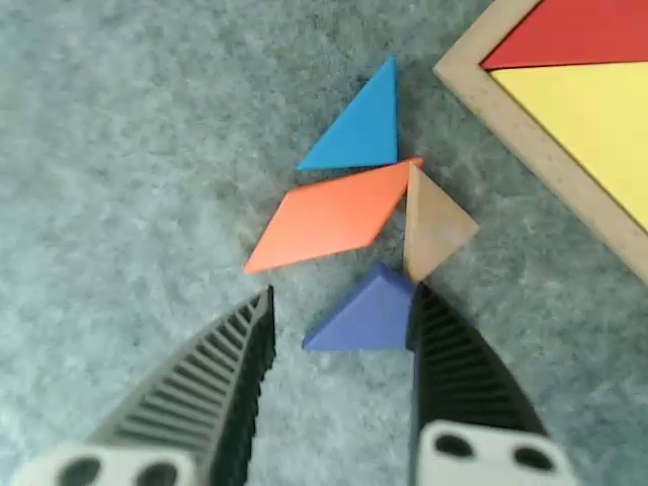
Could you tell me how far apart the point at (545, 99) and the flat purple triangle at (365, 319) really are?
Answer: around 0.096m
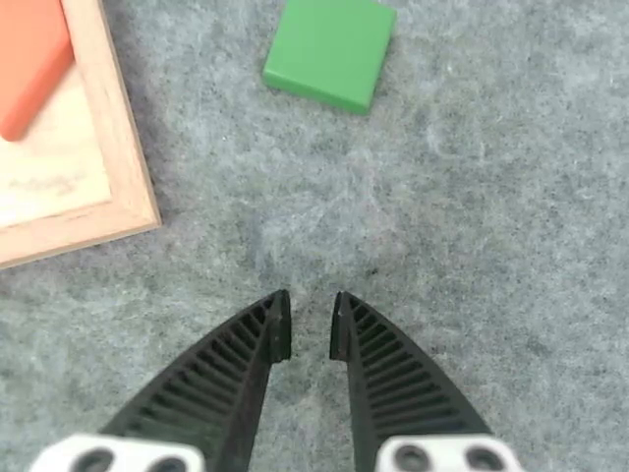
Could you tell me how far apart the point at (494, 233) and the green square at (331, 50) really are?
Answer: around 0.084m
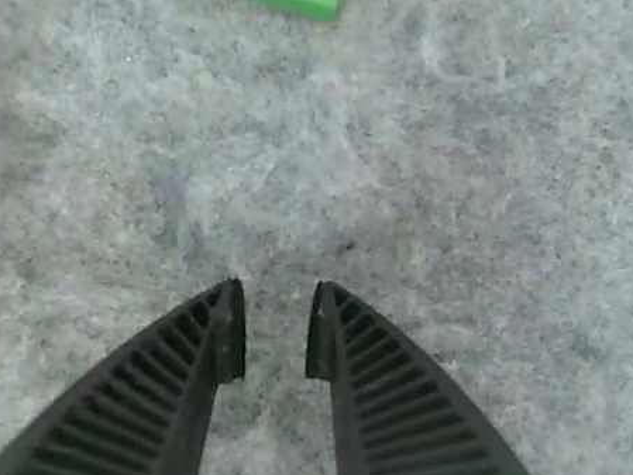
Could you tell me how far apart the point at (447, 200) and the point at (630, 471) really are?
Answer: around 0.080m
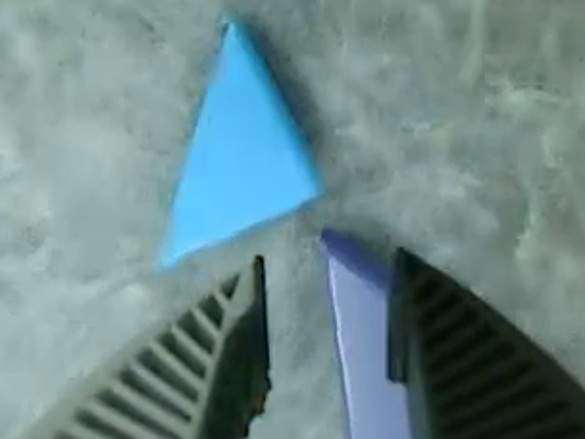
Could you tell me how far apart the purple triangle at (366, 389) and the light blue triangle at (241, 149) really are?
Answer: around 0.054m
